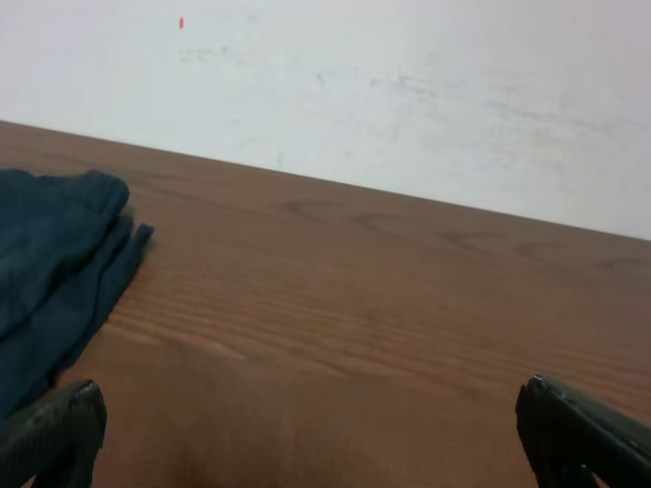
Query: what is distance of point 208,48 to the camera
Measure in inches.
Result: 21.2 in
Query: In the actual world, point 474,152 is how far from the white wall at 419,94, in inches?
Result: 4.4 in
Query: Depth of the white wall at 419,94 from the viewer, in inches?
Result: 21.9 in
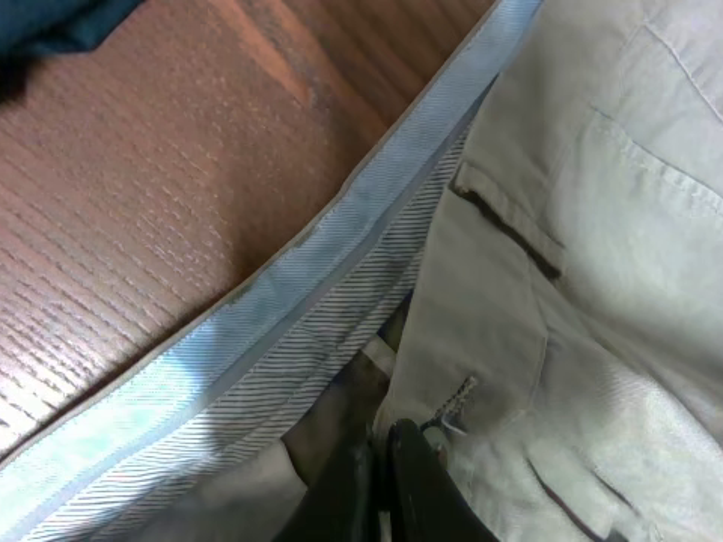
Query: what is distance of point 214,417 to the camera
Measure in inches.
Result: 6.0 in
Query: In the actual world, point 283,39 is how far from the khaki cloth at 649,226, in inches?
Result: 6.4 in
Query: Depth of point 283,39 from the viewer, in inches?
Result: 6.2 in
